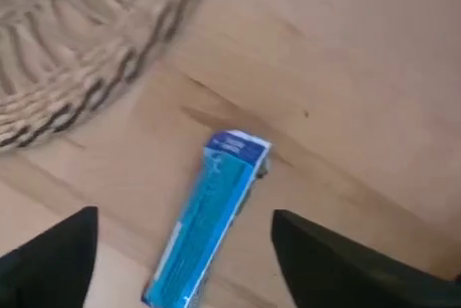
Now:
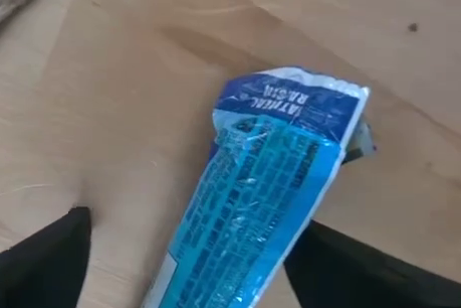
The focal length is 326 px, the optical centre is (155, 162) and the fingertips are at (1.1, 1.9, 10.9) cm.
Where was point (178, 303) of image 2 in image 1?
[181, 247]
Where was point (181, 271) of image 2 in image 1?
[184, 229]
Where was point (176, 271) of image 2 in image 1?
[181, 229]
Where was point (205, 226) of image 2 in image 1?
[196, 203]
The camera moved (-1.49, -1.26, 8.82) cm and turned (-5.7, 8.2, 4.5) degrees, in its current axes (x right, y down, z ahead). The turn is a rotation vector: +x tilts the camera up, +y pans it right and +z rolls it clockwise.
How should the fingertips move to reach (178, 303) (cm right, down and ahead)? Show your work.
Same point in image 1: (181, 247)
Lens distortion: small
Without the rotation = (181, 247) rotated by (5.7, -8.2, -4.5) degrees = (139, 213)
Shift in y = 213 - 303 = -90 px
Pixels from centre = 213 - 162 = 51 px
Depth = (focal length * move down - pixels from centre * move ahead) / shift = (326 * (-1.26) - 51 * 8.82) / (-90) = (-410.76 - 449.82) / (-90) = -860.58 / (-90) = 9.6 cm
Right of the camera = (x - centre x) * depth / focal length = (178 - 155) * 9.6 / 326 = 0.7 cm
Down from the camera = (y - centre y) * depth / focal length = (303 - 162) * 9.6 / 326 = 4.2 cm
Offset = (right, down, depth) - fingertips = (0.7, 4.2, 9.6) - (1.1, 1.9, 10.9) = (-0.4, 2.3, -1.3) cm
Would closing now pinch that exact spot? maybe
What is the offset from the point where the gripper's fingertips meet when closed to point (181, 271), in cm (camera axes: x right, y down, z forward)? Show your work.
Same point in image 1: (184, 229)
Lens distortion: small
Without the rotation = (184, 229) rotated by (5.7, -8.2, -4.5) degrees = (141, 195)
Shift in y = 195 - 271 = -76 px
Pixels from centre = 195 - 162 = 33 px
Depth = (focal length * move down - pixels from centre * move ahead) / shift = (326 * (-1.26) - 33 * 8.82) / (-76) = (-410.76 - 291.06) / (-76) = -701.82 / (-76) = 9.2 cm
Right of the camera = (x - centre x) * depth / focal length = (181 - 155) * 9.2 / 326 = 0.7 cm
Down from the camera = (y - centre y) * depth / focal length = (271 - 162) * 9.2 / 326 = 3.1 cm
Offset = (right, down, depth) - fingertips = (0.7, 3.1, 9.2) - (1.1, 1.9, 10.9) = (-0.4, 1.2, -1.7) cm
Would closing now pinch that exact spot? yes
